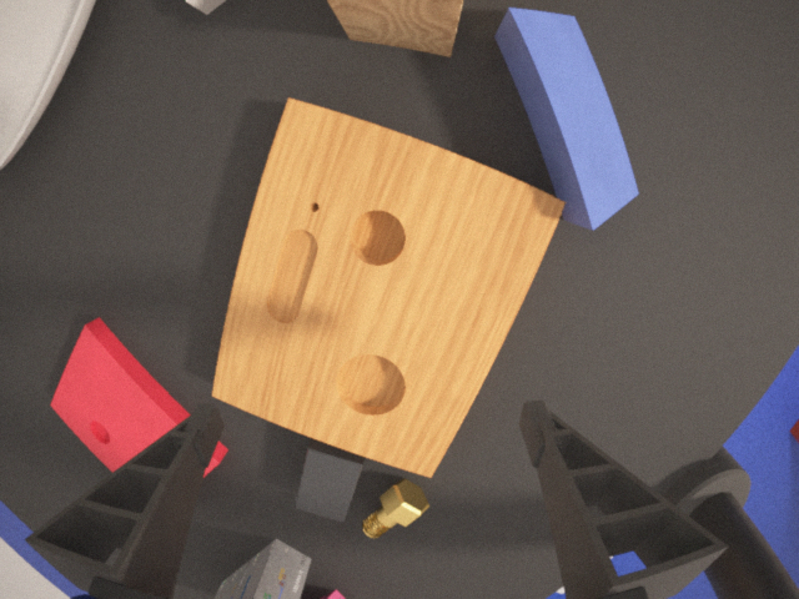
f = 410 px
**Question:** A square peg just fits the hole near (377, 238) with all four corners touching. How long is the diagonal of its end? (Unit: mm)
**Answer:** 25 mm

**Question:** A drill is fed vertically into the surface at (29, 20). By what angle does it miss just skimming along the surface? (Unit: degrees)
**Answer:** 90°

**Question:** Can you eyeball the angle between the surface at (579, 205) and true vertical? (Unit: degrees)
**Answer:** 1°

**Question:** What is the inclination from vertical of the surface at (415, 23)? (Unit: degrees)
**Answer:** 0°

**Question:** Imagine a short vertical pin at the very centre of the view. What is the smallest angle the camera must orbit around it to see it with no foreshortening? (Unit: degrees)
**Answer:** 73°

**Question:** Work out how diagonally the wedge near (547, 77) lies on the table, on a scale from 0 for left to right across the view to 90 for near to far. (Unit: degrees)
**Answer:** 68°

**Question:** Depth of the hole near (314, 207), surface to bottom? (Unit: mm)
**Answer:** 7 mm

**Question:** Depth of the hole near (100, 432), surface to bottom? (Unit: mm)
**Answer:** 6 mm

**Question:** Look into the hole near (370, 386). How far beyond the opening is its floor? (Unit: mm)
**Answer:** 9 mm

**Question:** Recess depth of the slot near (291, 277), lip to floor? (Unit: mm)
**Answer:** 3 mm

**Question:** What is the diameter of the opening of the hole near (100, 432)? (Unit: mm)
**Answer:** 21 mm

